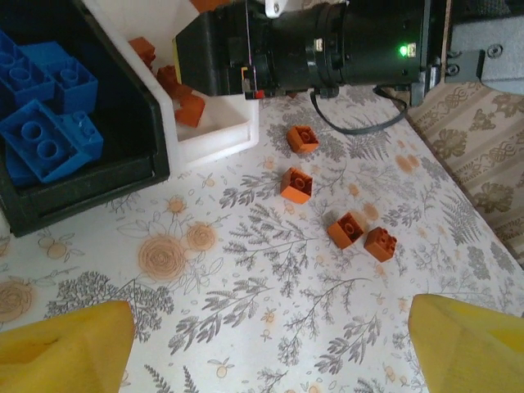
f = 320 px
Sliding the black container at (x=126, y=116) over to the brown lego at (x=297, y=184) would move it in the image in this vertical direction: down.
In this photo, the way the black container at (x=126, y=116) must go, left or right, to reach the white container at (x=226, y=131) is right.
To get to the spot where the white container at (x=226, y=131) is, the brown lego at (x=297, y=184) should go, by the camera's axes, 7.8 centimeters left, 5.2 centimeters up and 5.3 centimeters back.
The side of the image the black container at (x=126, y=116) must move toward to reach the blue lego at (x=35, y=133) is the left.
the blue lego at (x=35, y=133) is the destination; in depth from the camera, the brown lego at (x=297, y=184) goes closer
